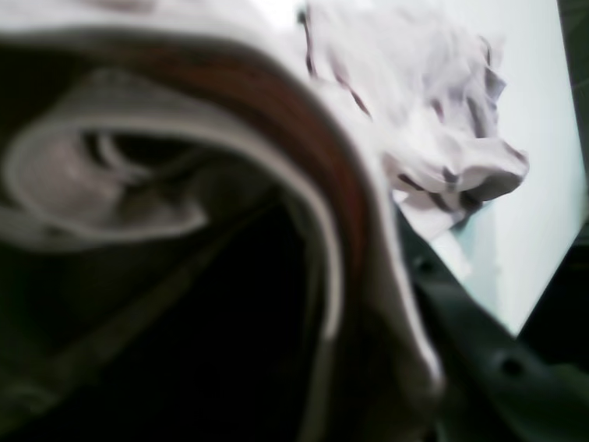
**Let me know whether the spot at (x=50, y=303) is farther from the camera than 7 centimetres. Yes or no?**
yes

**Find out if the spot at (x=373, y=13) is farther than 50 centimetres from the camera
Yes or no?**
no

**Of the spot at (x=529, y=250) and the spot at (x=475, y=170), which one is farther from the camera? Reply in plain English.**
The spot at (x=529, y=250) is more distant.

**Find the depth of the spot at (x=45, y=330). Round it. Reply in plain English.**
Looks like 15 centimetres.

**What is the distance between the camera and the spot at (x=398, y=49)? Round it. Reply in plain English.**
Its depth is about 30 centimetres.

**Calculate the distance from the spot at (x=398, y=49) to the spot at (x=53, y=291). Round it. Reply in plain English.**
The distance is about 26 centimetres.

